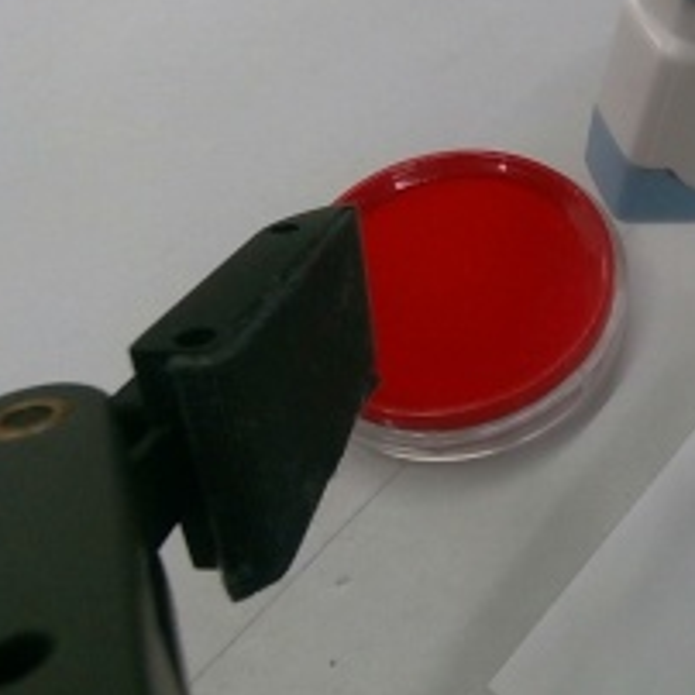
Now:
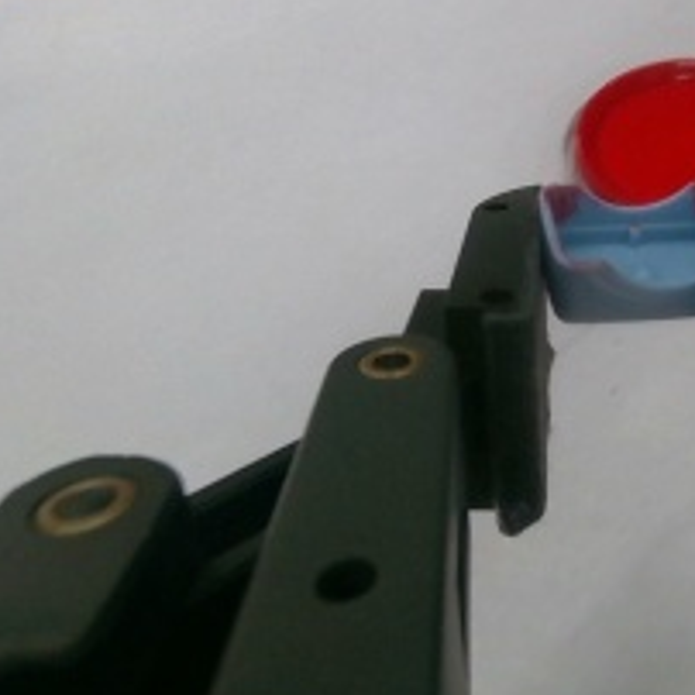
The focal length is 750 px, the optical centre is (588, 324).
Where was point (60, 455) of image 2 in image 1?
out of view
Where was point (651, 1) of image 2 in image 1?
[434, 57]
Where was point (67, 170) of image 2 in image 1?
out of view
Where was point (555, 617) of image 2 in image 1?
out of view
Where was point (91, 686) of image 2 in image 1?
on the gripper
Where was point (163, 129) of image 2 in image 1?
out of view
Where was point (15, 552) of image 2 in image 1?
on the gripper
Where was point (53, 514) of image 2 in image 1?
on the gripper
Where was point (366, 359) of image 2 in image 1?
on the gripper
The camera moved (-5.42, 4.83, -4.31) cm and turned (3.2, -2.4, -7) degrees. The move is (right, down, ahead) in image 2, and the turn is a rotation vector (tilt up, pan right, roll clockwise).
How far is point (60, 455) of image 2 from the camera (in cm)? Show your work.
Same point in image 1: out of view, so can't triangulate
Depth: about 17.7 cm
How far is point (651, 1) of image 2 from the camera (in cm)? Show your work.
Same point in image 1: (434, 57)
Lens distortion: small
Corrected for the turn = (434, 57) rotated by (-3.2, 2.4, 7) degrees = (499, 91)
Disparity in x = 499 - 651 = -152 px
Pixels from centre = 499 - 588 = -89 px
Depth = (focal length * move right - pixels from centre * move ahead) / disparity = (750 * (-5.42) - (-89) * (-4.31)) / (-152) = (-4065 - 383.59) / (-152) = -4448.59 / (-152) = 29.3 cm
